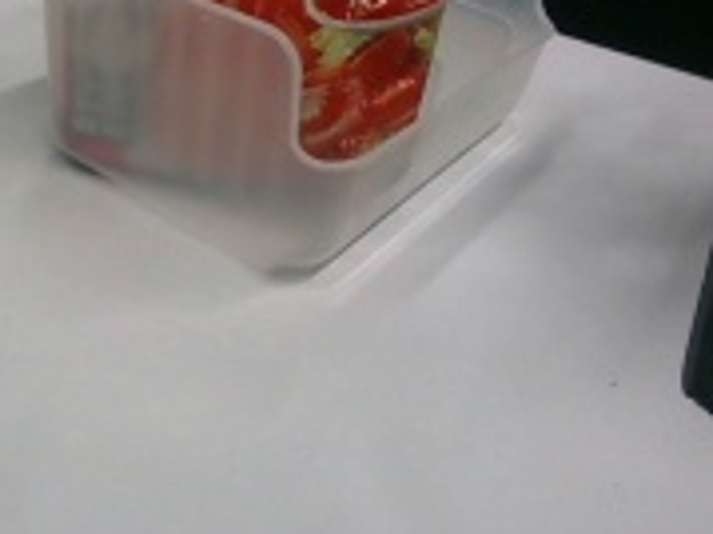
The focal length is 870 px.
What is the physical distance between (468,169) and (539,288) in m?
0.09

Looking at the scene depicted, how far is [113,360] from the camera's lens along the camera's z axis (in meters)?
0.26

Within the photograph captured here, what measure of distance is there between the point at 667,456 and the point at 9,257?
0.710 ft

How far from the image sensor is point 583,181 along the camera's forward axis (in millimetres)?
420

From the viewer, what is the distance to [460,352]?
300 millimetres

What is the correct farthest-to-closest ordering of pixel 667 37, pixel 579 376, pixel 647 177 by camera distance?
pixel 667 37
pixel 647 177
pixel 579 376

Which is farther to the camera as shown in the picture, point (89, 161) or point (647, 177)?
point (647, 177)

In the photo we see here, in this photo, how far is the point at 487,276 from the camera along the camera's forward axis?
340 mm

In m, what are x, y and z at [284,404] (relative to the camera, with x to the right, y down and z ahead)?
(-0.022, 0.041, 0.261)

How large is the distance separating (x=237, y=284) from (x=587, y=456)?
0.395 ft

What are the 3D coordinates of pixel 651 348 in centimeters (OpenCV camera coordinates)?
(9.9, 2.7, 32.7)

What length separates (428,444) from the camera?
26.3cm

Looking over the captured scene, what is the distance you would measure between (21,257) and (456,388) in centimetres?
15.0

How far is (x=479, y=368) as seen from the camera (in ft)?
0.97

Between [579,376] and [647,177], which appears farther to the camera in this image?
[647,177]

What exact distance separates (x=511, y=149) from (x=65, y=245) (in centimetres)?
22.8

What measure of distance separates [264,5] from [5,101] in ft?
0.47

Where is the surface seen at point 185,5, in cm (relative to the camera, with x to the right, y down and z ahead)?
(-5.3, -8.2, 26.2)

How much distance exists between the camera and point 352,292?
0.31 meters

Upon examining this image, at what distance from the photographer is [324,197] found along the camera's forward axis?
0.939 ft

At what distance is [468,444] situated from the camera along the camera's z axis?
0.874ft

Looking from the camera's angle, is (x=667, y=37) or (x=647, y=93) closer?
(x=647, y=93)

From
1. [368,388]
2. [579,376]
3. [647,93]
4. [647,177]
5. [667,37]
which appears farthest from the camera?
[667,37]
